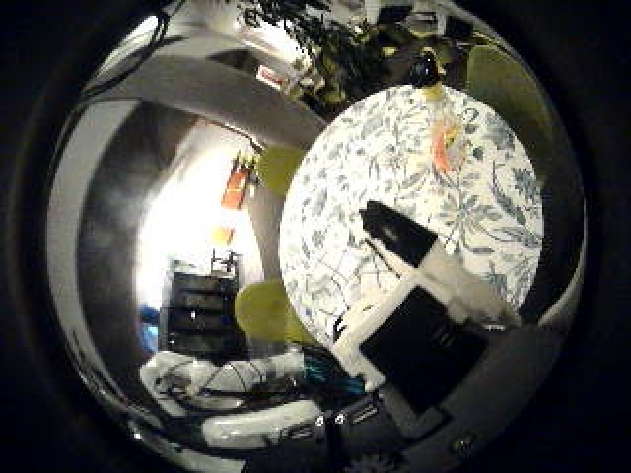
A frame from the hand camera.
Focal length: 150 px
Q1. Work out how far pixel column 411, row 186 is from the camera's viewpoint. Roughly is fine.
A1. about 30 centimetres

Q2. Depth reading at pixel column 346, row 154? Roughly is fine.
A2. about 50 centimetres

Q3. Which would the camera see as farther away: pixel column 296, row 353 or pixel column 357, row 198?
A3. pixel column 296, row 353

